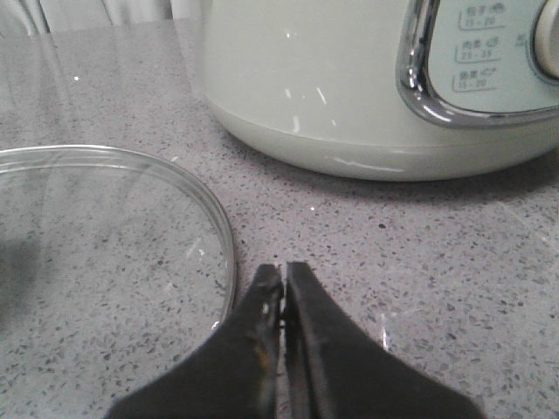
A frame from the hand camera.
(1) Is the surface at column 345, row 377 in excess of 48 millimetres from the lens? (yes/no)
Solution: yes
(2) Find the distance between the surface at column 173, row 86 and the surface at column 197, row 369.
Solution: 35.4 centimetres
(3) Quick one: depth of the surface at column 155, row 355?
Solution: 15.8 centimetres
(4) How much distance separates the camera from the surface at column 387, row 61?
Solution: 16.8 centimetres
